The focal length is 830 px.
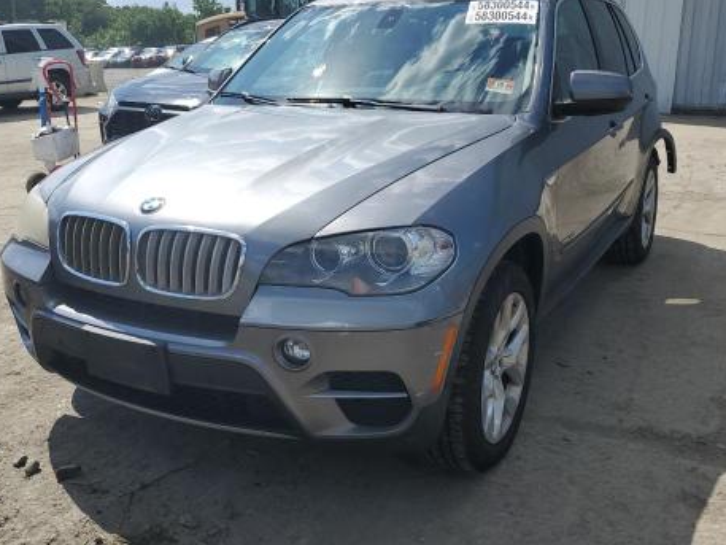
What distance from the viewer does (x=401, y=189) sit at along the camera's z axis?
2.77m

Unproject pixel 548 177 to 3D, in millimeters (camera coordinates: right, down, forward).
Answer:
(751, -387, 3433)

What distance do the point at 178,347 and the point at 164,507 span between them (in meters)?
0.69

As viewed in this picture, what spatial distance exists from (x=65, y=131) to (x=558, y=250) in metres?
4.58

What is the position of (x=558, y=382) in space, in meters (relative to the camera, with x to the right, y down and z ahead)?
(0.91, 0.51, 3.97)

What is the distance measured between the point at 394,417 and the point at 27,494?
4.63 feet

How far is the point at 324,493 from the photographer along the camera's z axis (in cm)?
301

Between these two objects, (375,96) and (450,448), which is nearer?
(450,448)

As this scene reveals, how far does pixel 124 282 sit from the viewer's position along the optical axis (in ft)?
8.97

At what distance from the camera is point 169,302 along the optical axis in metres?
2.65

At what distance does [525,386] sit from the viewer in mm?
3302

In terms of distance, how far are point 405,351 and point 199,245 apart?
2.41 feet

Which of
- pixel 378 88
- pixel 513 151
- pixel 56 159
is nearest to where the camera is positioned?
pixel 513 151

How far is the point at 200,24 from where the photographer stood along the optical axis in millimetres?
33610

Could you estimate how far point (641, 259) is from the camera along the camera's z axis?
585cm

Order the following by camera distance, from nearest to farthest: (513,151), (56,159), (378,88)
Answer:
(513,151)
(378,88)
(56,159)

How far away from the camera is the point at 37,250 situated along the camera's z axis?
10.0ft

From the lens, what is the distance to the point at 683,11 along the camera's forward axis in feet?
51.8

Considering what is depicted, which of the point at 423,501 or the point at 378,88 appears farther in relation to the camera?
the point at 378,88

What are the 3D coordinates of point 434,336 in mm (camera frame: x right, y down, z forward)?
(214, 191, 2536)

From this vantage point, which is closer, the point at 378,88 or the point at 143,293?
the point at 143,293

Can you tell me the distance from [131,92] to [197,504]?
20.1ft

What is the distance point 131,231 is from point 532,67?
6.32 feet
